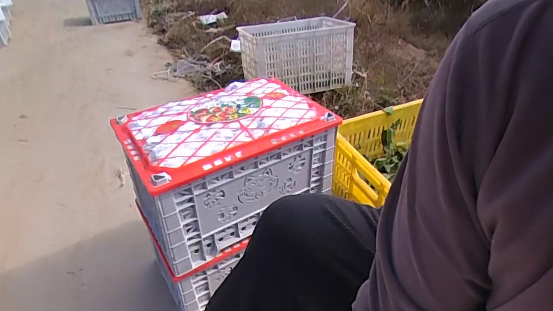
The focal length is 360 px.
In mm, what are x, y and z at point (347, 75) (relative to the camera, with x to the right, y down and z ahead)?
(320, -361, 1609)

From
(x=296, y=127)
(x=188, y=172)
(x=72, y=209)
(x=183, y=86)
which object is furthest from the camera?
(x=183, y=86)

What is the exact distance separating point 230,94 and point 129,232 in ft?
1.769

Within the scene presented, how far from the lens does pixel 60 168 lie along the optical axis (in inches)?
49.72

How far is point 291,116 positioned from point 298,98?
8.6cm

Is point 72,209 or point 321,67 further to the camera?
point 321,67

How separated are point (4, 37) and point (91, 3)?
1.573 feet

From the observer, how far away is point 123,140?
691 mm

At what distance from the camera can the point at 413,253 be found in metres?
0.296

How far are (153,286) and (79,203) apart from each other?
409mm

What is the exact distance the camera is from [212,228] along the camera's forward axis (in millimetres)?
713

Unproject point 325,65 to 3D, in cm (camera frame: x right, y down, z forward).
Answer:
(20.9, -38.7, 153.8)

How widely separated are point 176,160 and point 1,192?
94.2 centimetres

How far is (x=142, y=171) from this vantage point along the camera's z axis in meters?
0.614

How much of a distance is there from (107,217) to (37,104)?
31.36 inches

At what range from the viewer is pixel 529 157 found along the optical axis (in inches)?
7.75

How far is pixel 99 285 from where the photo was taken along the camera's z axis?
0.924m

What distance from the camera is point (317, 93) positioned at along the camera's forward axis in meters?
1.548

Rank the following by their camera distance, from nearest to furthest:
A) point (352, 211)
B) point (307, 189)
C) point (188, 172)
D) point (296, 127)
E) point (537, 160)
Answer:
point (537, 160)
point (352, 211)
point (188, 172)
point (296, 127)
point (307, 189)

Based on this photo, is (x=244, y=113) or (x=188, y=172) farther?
(x=244, y=113)

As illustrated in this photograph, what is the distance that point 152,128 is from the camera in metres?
0.694

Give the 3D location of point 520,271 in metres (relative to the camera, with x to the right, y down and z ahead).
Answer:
(0.143, 0.068, 0.210)
